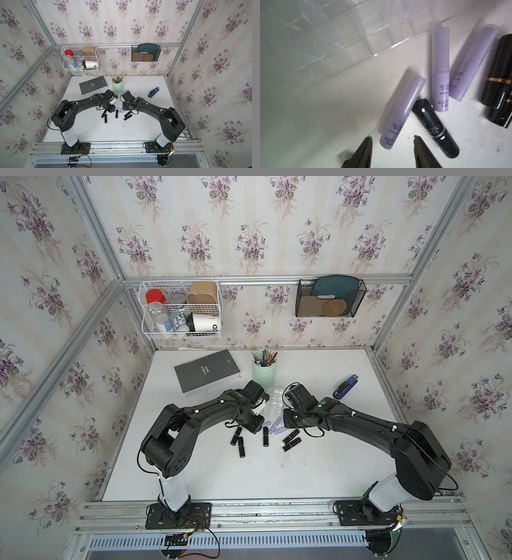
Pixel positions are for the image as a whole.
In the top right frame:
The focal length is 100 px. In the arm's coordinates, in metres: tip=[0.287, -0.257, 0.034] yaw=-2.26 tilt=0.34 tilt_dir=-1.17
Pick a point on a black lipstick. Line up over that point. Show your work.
Black lipstick: at (436, 129)
Where the gripper would land: (392, 133)
Offset right in the image ≈ 0.048 m
Offset up in the image ≈ 0.003 m
Image right, in the arm's axes = (cos(yaw), sin(yaw)) = (cos(-2.26), sin(-2.26)) = (-0.636, -0.772)
Image up, in the arm's axes = (-sin(yaw), cos(yaw)) = (0.772, -0.636)
Move = offset right * image right + offset up * image up = 0.048 * (-0.636, -0.772) + 0.003 * (0.772, -0.636) = (-0.028, -0.039) m
Goal = tip + move = (0.287, -0.257) + (-0.028, -0.039) = (0.259, -0.296) m
Length of the move = sqrt((-0.028)^2 + (-0.039)^2) = 0.048 m
Lined up already (within 0.02 m)? 0.048 >= 0.02, so no
